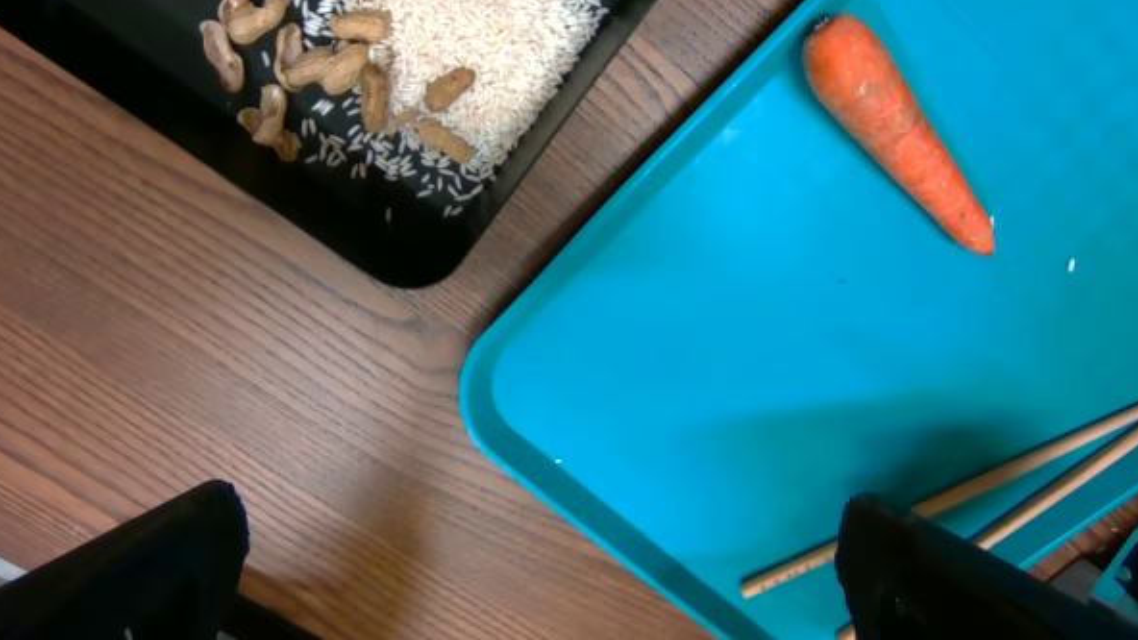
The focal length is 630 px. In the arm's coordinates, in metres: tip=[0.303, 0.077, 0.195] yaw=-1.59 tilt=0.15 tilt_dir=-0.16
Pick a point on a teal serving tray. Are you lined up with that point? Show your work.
Teal serving tray: pixel (762, 358)
Spot straight below the gripper: (533, 235)
Error right in the picture ≈ 0.112 m
Error up in the picture ≈ -0.059 m
Picture right, in the arm's axes = (cos(yaw), sin(yaw)) = (cos(-1.59), sin(-1.59)) = (-0.019, -1.000)
Picture up, in the arm's axes = (-sin(yaw), cos(yaw)) = (1.000, -0.019)
Move = error right × picture right + error up × picture up = 0.112 × (-0.019, -1.000) + (-0.059) × (1.000, -0.019) = (-0.061, -0.111) m
Target = tip + move = (0.303, 0.077) + (-0.061, -0.111) = (0.242, -0.034) m
Length of the move = √((-0.061)² + (-0.111)²) = 0.127 m
Lined up (within 0.02 m)? 0.127 ≥ 0.02, so no
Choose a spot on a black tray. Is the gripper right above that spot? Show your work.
Black tray: pixel (112, 27)
Spot straight below the gripper: (533, 235)
Error right in the picture ≈ -0.174 m
Error up in the picture ≈ 0.088 m
Picture right, in the arm's axes = (cos(yaw), sin(yaw)) = (cos(-1.59), sin(-1.59)) = (-0.019, -1.000)
Picture up, in the arm's axes = (-sin(yaw), cos(yaw)) = (1.000, -0.019)
Move = error right × picture right + error up × picture up = -0.174 × (-0.019, -1.000) + 0.088 × (1.000, -0.019) = (0.091, 0.172) m
Target = tip + move = (0.303, 0.077) + (0.091, 0.172) = (0.394, 0.249) m
Length of the move = √(0.091² + 0.172²) = 0.195 m
Lined up (within 0.02 m)? 0.195 ≥ 0.02, so no
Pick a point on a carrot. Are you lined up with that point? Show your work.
Carrot: pixel (856, 81)
Spot straight below the gripper: (533, 235)
Error right in the picture ≈ 0.123 m
Error up in the picture ≈ 0.068 m
Picture right, in the arm's axes = (cos(yaw), sin(yaw)) = (cos(-1.59), sin(-1.59)) = (-0.019, -1.000)
Picture up, in the arm's axes = (-sin(yaw), cos(yaw)) = (1.000, -0.019)
Move = error right × picture right + error up × picture up = 0.123 × (-0.019, -1.000) + 0.068 × (1.000, -0.019) = (0.066, -0.124) m
Target = tip + move = (0.303, 0.077) + (0.066, -0.124) = (0.369, -0.047) m
Length of the move = √(0.066² + (-0.124)²) = 0.140 m
Lined up (within 0.02 m)? 0.140 ≥ 0.02, so no
